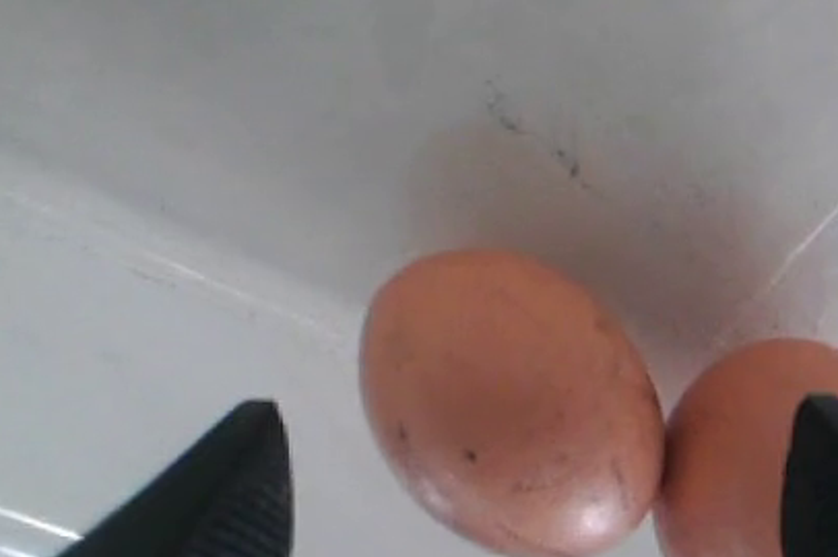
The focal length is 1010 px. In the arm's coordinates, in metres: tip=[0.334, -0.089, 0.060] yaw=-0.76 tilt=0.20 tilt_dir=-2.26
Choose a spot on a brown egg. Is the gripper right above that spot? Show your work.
Brown egg: at (727, 434)
Going straight down, the gripper lands at: (535, 327)
Offset right in the image ≈ 0.029 m
Offset up in the image ≈ -0.019 m
Image right, in the arm's axes = (cos(yaw), sin(yaw)) = (cos(-0.76), sin(-0.76)) = (0.725, -0.689)
Image up, in the arm's axes = (-sin(yaw), cos(yaw)) = (0.689, 0.725)
Move = offset right · image right + offset up · image up = 0.029 · (0.725, -0.689) + (-0.019) · (0.689, 0.725) = (0.008, -0.034) m
Target = tip + move = (0.334, -0.089) + (0.008, -0.034) = (0.342, -0.123) m
Distance to move = √(0.008² + (-0.034)²) = 0.035 m
Lined up (within 0.02 m)? 0.035 ≥ 0.02, so no
